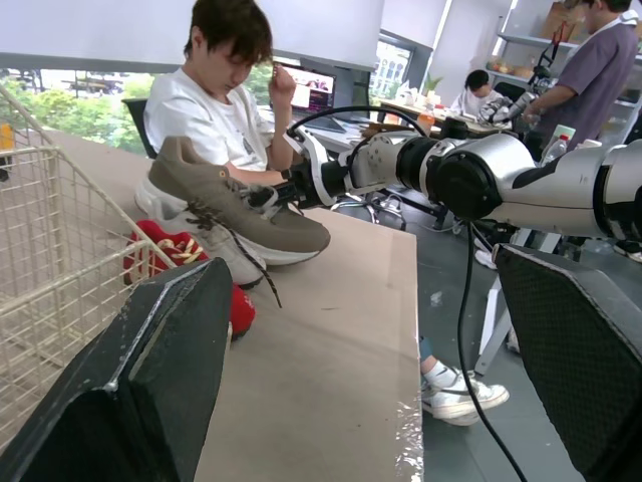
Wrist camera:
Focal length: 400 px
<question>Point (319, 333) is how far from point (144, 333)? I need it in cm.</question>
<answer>36.2cm</answer>
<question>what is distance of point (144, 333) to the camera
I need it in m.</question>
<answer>0.062m</answer>
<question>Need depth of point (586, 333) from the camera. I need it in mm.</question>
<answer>67mm</answer>
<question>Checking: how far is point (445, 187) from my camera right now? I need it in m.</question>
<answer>0.347m</answer>
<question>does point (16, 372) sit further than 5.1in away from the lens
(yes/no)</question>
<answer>yes</answer>
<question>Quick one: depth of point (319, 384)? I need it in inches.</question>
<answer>14.0in</answer>
